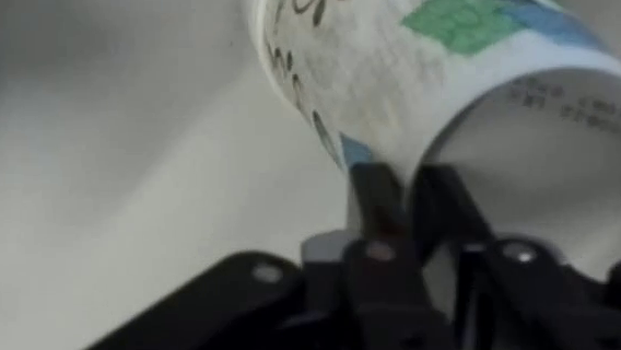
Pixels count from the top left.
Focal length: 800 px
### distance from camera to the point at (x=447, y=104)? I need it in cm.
~16.8 cm

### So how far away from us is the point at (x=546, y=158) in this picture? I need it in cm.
~18.2 cm

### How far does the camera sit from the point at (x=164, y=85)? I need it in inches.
~12.2 in

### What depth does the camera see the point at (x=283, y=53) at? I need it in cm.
~23.8 cm

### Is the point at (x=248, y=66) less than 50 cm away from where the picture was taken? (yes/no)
yes

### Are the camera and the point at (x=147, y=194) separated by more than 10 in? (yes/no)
yes

